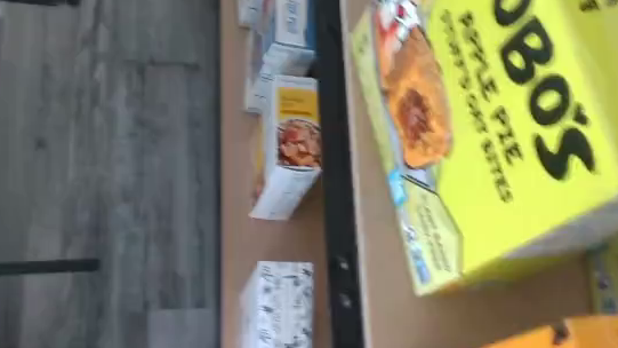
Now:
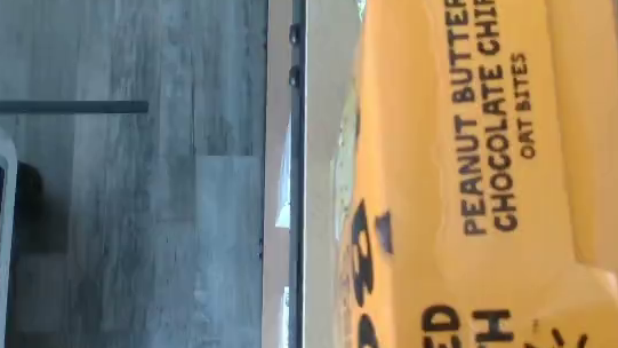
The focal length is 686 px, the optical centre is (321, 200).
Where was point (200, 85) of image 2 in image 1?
[153, 241]
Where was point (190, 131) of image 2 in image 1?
[142, 286]
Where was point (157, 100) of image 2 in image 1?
[109, 257]
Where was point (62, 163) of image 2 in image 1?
[10, 325]
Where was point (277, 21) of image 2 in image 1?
[229, 181]
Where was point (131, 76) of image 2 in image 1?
[84, 234]
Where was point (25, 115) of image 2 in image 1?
out of view
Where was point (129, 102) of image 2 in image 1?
[81, 260]
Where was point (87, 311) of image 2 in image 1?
out of view
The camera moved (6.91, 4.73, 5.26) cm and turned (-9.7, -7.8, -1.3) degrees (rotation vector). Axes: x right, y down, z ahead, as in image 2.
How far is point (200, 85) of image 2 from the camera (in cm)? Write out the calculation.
Match in image 1: (153, 241)
Lens distortion: small
Without the rotation = (153, 241) rotated by (9.7, 7.8, 1.3) degrees = (249, 122)
Disparity in x = 249 − 200 = 49 px
Pixels from centre = 249 − 321 = -72 px
Depth = (focal length × move right − pixels from centre × move ahead) ÷ disparity = (686 × 6.91 − (-72) × 5.26) ÷ 49 = (4740.26 − (-378.72)) ÷ 49 = 5118.98 ÷ 49 = 104.5 cm
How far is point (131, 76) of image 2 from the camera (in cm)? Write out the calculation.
Match in image 1: (84, 234)
Lens distortion: small
Without the rotation = (84, 234) rotated by (9.7, 7.8, 1.3) degrees = (184, 114)
Disparity in x = 184 − 131 = 53 px
Pixels from centre = 184 − 321 = -137 px
Depth = (focal length × move right − pixels from centre × move ahead) ÷ disparity = (686 × 6.91 − (-137) × 5.26) ÷ 53 = (4740.26 − (-720.62)) ÷ 53 = 5460.88 ÷ 53 = 103.0 cm
